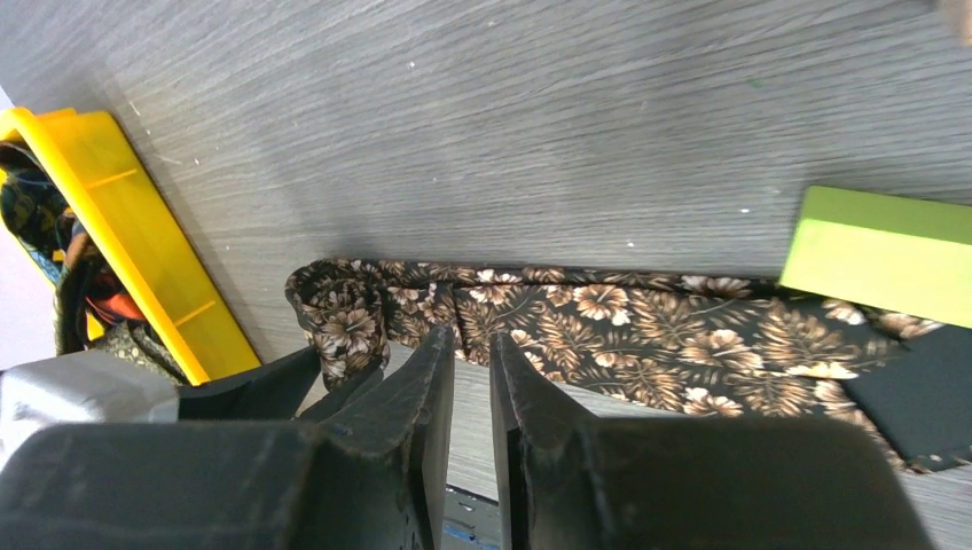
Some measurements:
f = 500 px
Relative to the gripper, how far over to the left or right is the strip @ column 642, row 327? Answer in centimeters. right: 7.2
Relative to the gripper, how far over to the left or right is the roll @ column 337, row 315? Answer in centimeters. left: 7.8
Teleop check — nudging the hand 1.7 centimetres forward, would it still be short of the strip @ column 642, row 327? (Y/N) Y
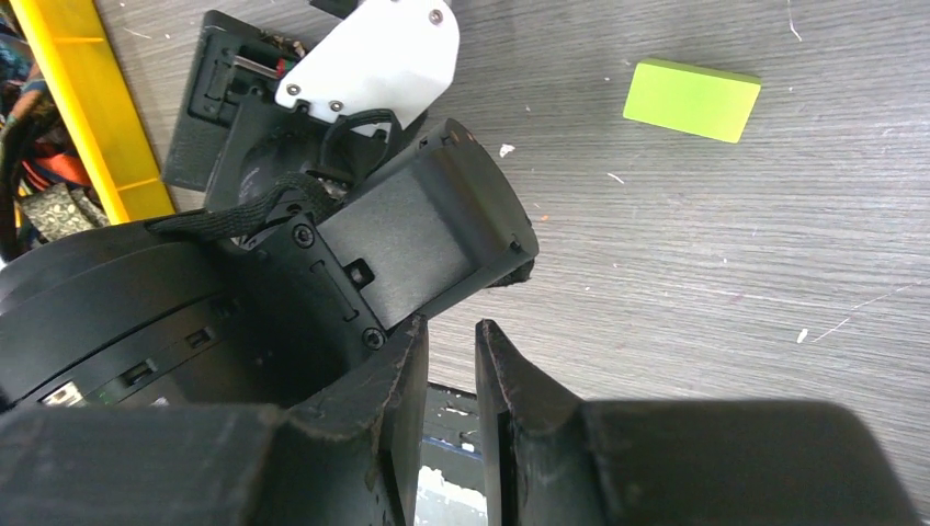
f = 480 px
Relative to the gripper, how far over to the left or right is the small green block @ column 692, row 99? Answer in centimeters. right: 10.2
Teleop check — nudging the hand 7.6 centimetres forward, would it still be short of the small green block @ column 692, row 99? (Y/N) Y
